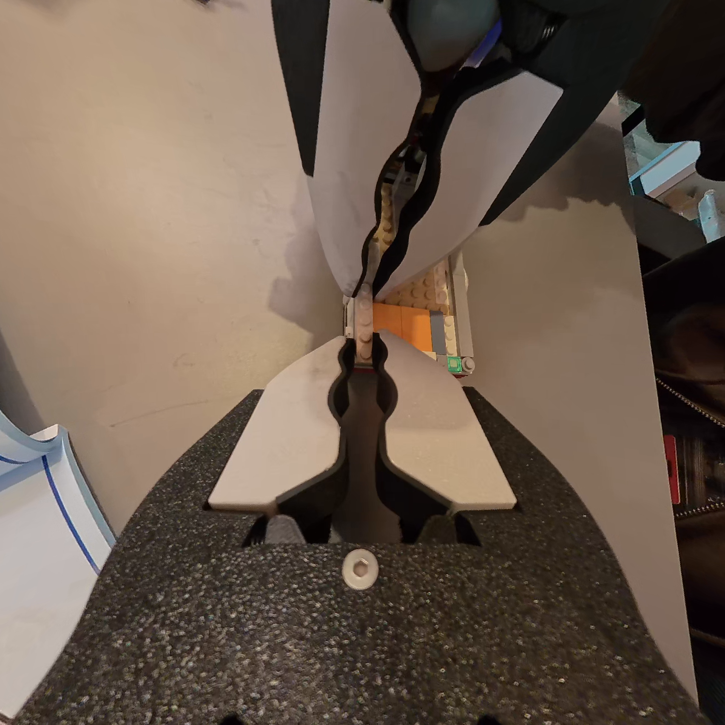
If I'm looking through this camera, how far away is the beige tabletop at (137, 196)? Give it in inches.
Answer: approx. 6.2 in
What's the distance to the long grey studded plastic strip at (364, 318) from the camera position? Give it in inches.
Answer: approx. 5.5 in
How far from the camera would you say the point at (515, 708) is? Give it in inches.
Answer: approx. 1.5 in
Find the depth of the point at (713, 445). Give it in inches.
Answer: approx. 8.8 in
